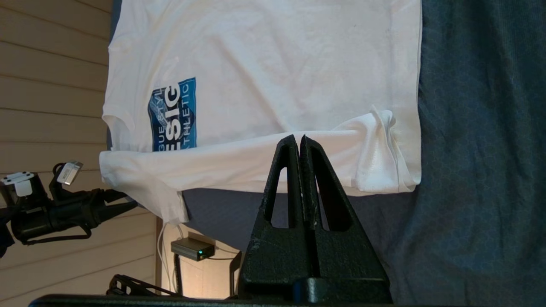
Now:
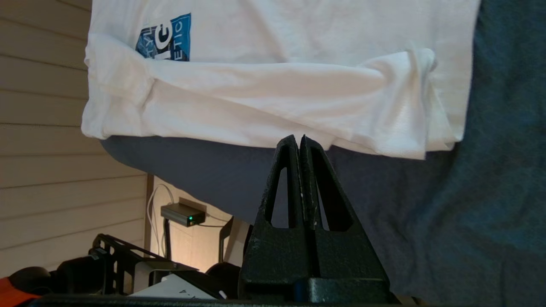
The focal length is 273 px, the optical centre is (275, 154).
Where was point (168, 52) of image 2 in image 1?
[177, 109]
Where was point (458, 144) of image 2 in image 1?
[418, 186]
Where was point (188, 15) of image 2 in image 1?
[193, 79]
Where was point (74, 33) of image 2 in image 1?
[86, 84]
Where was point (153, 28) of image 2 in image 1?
[163, 89]
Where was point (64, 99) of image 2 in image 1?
[77, 145]
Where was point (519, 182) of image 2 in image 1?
[466, 215]
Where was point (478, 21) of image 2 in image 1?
[419, 92]
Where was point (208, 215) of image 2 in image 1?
[217, 248]
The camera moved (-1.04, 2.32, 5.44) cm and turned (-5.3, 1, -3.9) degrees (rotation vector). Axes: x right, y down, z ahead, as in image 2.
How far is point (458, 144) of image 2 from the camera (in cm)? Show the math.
In image 1: (418, 186)
Lens distortion: small
Without the rotation = (418, 186) rotated by (5.3, -1, 3.9) degrees = (409, 170)
Shift in x = 409 - 458 = -49 px
Pixels from centre = 409 - 275 = 134 px
Depth = (focal length × move right - pixels from centre × move ahead) / shift = (273 × (-1.04) - 134 × 5.44) / (-49) = (-283.92 - 728.96) / (-49) = -1012.88 / (-49) = 20.7 cm
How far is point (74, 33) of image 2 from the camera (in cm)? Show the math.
In image 1: (86, 84)
Lens distortion: small
Without the rotation = (86, 84) rotated by (5.3, -1, 3.9) degrees = (79, 42)
Shift in y = 42 - 33 = 9 px, too small to triangulate
Depth ≈ 121.6 cm
